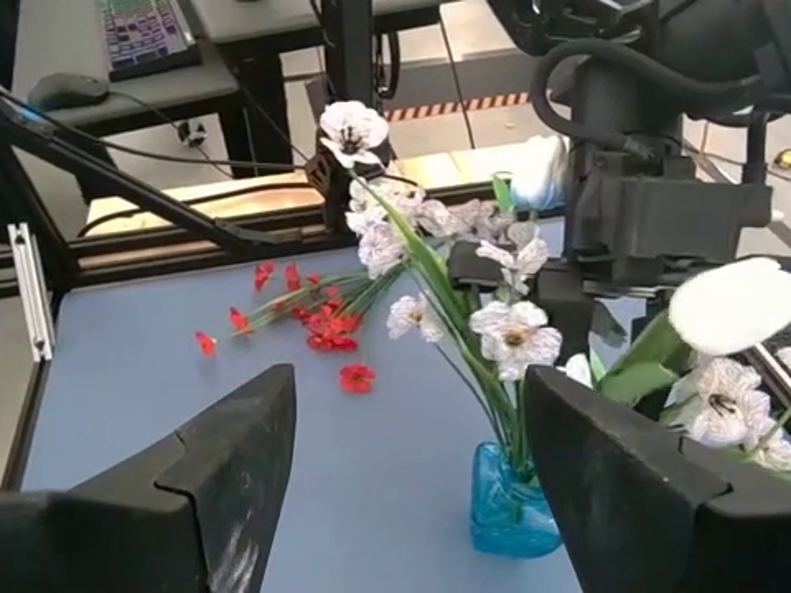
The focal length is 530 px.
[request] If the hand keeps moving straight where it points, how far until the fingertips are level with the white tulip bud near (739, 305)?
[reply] About 89 mm.
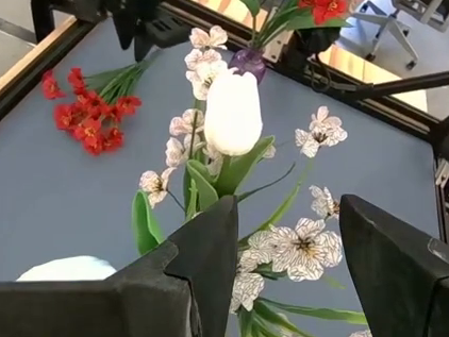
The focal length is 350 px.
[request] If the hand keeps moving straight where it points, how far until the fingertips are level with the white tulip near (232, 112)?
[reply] About 86 mm.
